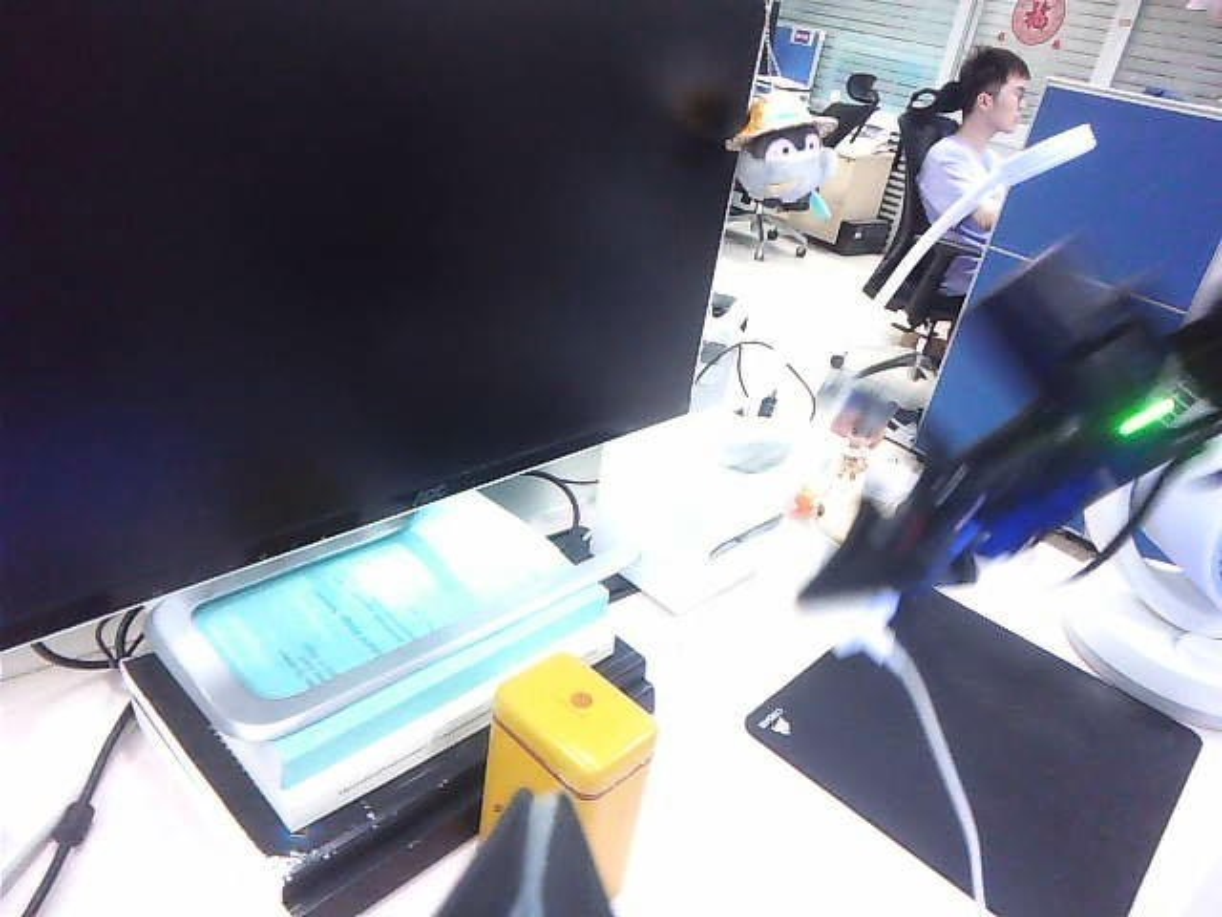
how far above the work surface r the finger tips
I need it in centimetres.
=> 40.2 cm
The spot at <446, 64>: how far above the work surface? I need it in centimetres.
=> 43.6 cm
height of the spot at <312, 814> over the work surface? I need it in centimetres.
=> 5.8 cm
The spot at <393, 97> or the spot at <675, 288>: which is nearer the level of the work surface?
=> the spot at <675, 288>
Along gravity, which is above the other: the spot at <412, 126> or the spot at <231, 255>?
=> the spot at <412, 126>
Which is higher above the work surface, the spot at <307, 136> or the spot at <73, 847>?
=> the spot at <307, 136>
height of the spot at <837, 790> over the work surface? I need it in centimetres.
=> 0.0 cm
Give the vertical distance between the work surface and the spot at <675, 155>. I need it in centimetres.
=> 39.0 cm
